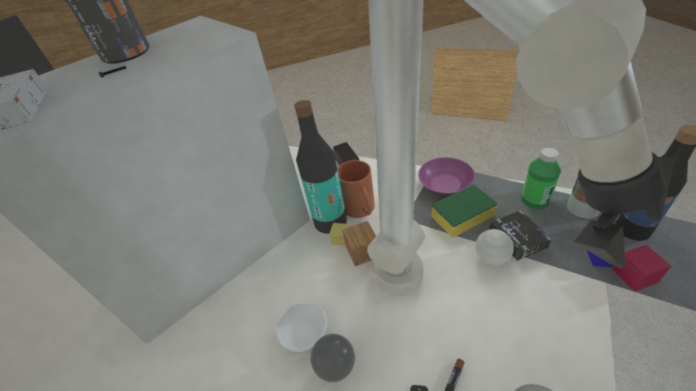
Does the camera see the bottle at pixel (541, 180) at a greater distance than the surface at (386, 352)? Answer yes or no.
Yes.
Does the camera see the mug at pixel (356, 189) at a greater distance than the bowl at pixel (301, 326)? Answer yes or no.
Yes.
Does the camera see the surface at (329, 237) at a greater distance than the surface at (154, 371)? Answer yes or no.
Yes.
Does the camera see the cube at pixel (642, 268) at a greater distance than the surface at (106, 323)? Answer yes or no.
No.
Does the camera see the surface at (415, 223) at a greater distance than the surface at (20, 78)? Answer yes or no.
Yes.
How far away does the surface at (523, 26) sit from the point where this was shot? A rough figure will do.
284 millimeters.
